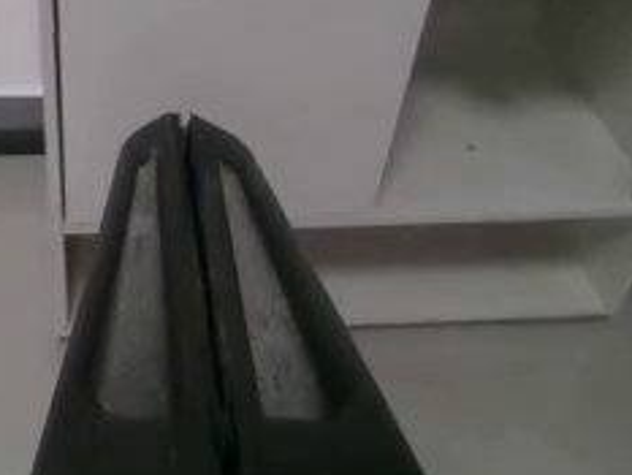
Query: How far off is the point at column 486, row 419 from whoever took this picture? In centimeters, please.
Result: ~84 cm
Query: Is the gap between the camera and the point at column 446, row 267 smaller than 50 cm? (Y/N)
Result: N
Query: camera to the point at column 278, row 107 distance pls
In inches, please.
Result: ~26 in
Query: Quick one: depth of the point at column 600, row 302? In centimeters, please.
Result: ~93 cm
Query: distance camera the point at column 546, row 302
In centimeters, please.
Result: ~91 cm
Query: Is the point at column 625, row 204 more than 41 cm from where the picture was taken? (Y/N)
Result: Y
